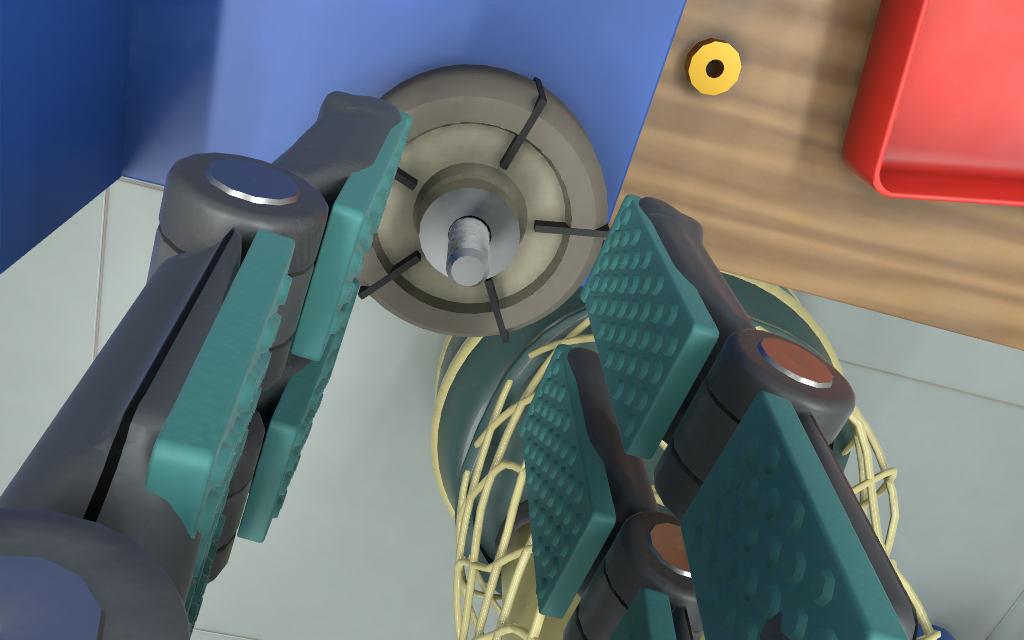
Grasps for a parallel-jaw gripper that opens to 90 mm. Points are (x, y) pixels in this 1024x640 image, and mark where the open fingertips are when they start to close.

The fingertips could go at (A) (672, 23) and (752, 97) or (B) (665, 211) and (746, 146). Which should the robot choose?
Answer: A

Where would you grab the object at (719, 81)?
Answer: [[677, 105], [742, 23]]

